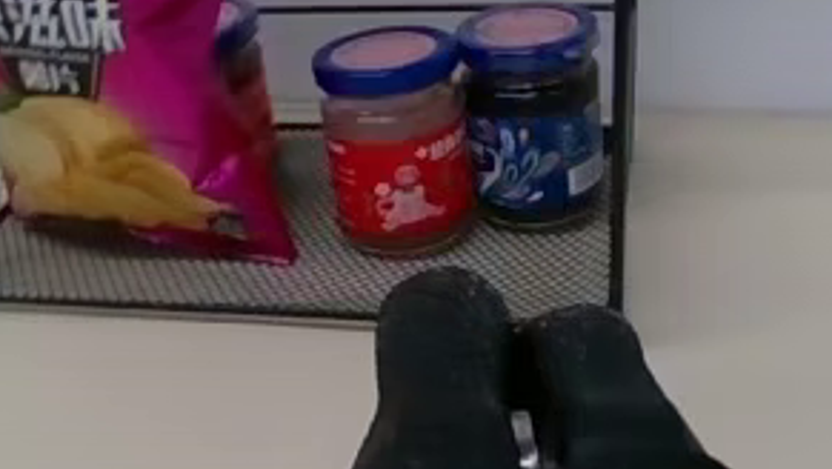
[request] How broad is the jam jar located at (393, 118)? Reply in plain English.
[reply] 0.054 m or so.
